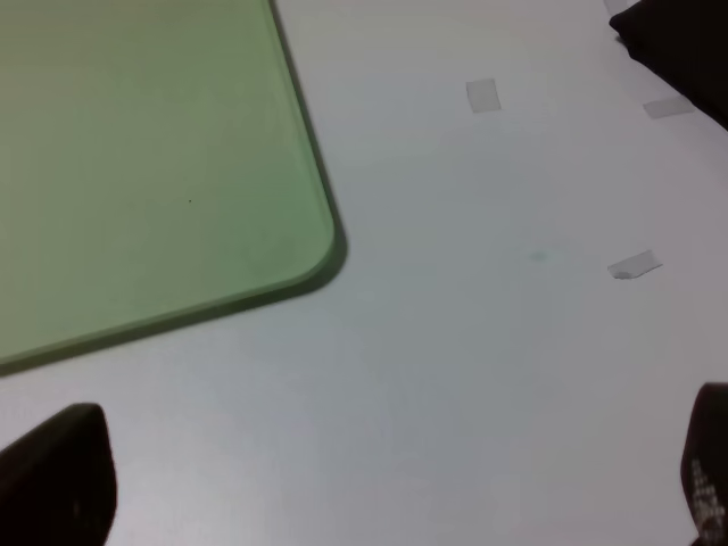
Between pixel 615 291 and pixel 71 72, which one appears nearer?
pixel 615 291

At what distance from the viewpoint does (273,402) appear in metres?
0.375

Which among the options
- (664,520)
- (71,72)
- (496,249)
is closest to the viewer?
(664,520)

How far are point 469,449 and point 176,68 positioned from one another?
1.105 feet

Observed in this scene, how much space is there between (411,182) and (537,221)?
8.2 centimetres

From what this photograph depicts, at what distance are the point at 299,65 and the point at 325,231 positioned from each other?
0.490 feet

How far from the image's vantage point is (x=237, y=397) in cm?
37.8

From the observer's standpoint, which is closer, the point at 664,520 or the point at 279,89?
the point at 664,520

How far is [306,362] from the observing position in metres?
0.385

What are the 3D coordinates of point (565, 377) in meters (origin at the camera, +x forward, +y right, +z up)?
(0.368, 0.107, -0.057)

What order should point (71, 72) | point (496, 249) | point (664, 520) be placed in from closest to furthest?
point (664, 520)
point (496, 249)
point (71, 72)

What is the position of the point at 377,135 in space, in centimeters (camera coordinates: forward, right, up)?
(46.4, 1.0, 9.0)

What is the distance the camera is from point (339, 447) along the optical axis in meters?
0.359

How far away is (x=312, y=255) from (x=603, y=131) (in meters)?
0.204

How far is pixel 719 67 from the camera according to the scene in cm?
44.0

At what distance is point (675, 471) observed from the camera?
0.339 metres

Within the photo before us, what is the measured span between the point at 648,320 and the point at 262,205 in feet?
0.776

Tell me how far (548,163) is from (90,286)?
0.292m

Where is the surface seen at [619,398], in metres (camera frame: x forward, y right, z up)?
(0.359, 0.132, -0.067)

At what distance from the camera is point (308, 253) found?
415 millimetres

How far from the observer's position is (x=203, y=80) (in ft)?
1.624

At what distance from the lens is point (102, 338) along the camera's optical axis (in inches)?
15.88

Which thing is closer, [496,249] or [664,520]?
[664,520]
